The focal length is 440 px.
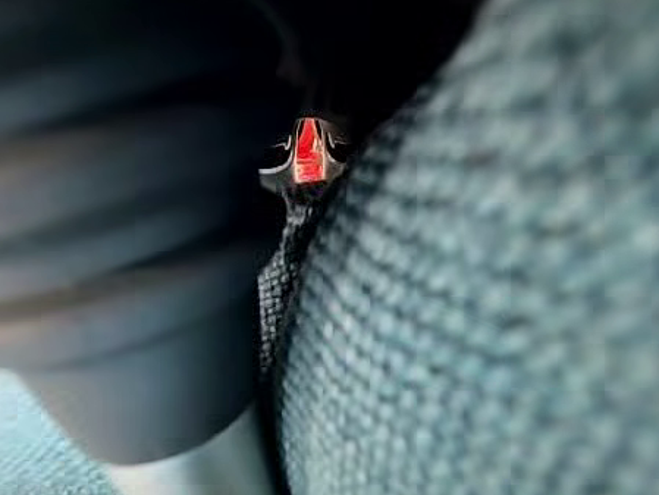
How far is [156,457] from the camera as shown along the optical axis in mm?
64

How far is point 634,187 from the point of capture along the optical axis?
0.125 ft

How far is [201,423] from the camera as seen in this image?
0.065 meters

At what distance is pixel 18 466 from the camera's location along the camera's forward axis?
8.7 centimetres

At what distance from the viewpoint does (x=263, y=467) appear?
0.242 feet

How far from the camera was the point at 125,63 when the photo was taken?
1.72 inches

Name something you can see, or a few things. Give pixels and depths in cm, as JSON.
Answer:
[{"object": "blue weave", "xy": [558, 363], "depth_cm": 4.1}]

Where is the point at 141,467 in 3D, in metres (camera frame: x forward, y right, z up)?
(0.064, -0.029, -0.034)

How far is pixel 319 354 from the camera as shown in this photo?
6.5cm

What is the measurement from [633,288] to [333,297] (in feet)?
0.114

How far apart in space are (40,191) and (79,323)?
0.016 metres

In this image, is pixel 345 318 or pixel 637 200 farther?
pixel 345 318

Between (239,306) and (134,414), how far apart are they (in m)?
0.021

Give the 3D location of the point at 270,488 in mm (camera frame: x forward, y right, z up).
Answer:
(75, -10, -43)

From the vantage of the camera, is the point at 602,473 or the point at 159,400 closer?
the point at 602,473

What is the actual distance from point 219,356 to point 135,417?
14mm

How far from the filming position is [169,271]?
5.4 centimetres
